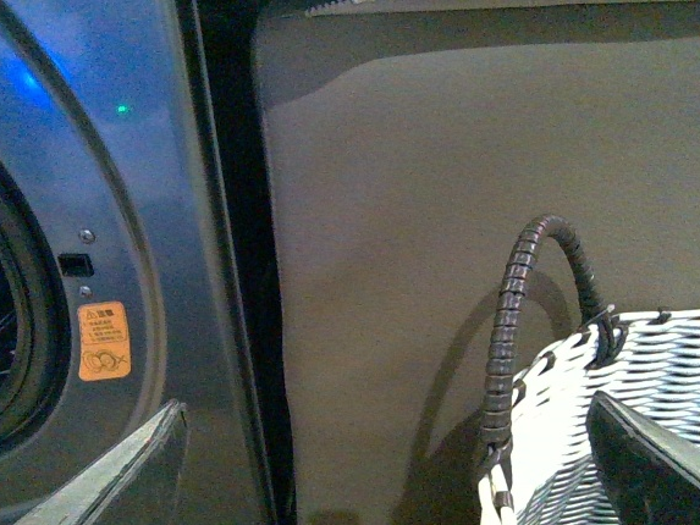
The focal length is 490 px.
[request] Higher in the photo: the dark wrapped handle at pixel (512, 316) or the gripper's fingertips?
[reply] In the photo, the dark wrapped handle at pixel (512, 316) appears higher than the gripper's fingertips.
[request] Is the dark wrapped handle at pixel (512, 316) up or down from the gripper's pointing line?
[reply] In the gripper frame, pointing straight at the dark wrapped handle at pixel (512, 316) requires the gripper to move down.
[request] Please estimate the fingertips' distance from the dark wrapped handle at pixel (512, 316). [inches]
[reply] The fingertips are 4.9 inches from the dark wrapped handle at pixel (512, 316).
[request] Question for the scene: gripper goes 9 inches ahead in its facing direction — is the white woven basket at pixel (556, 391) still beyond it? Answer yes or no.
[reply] no
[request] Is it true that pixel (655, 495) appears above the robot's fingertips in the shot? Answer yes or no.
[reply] No.
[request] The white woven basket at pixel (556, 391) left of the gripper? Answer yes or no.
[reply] no
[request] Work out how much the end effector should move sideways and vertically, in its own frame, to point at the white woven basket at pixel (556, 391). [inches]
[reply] The sideways and vertical offset from the gripper's axis to the white woven basket at pixel (556, 391) is 4.7 inches right and 4.7 inches down.
